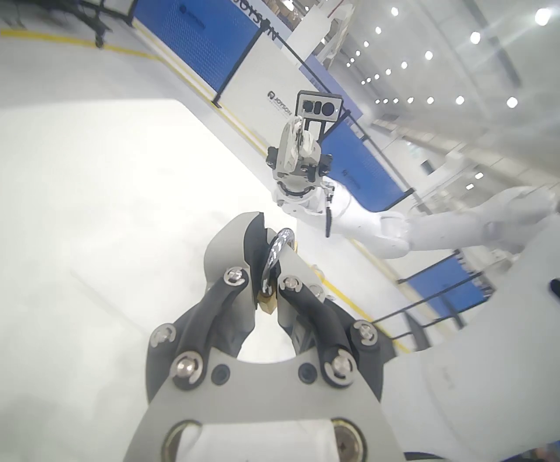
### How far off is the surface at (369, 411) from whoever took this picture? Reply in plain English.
54 mm or so.

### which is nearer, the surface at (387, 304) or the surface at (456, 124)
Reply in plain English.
The surface at (387, 304) is nearer the lens.

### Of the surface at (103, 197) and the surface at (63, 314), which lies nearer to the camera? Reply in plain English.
I'd say the surface at (63, 314).

